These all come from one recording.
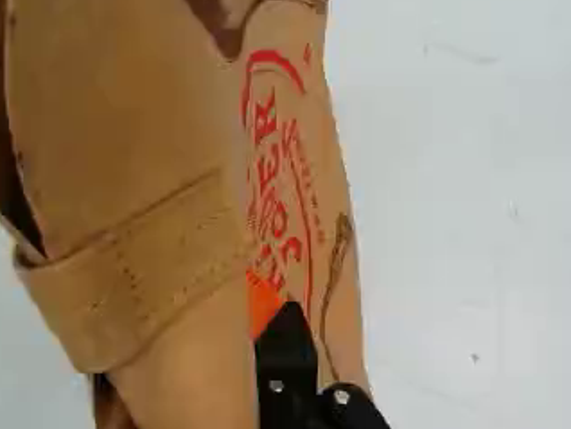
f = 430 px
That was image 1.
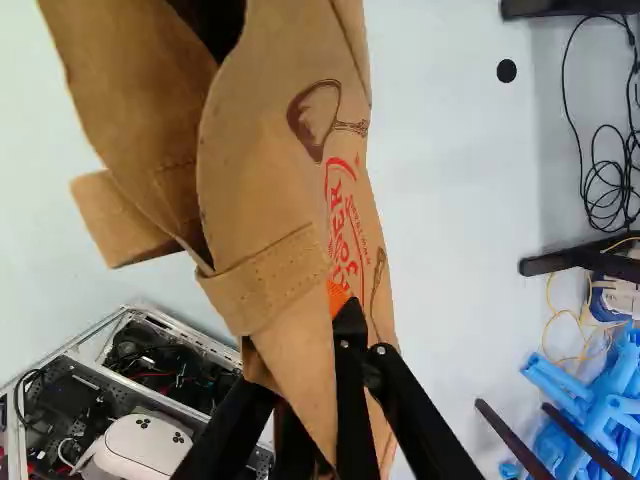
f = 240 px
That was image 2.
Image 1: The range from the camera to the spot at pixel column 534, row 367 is 61.8 cm.
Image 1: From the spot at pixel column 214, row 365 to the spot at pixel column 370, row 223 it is 44.3 cm.
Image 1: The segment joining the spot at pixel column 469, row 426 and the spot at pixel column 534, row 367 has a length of 12.1 cm.
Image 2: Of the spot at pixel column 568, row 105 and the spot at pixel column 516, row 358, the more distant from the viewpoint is the spot at pixel column 516, row 358.
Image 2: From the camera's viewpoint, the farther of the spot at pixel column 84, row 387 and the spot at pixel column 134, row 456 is the spot at pixel column 84, row 387.
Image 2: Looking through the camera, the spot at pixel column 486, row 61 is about 76.0 cm away.
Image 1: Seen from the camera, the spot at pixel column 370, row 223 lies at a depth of 52.3 cm.
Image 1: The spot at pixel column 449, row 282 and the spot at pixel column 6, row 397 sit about 56.0 cm from each other.
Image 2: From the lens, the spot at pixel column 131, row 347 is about 65.4 cm away.
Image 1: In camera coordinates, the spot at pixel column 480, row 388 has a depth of 61.0 cm.
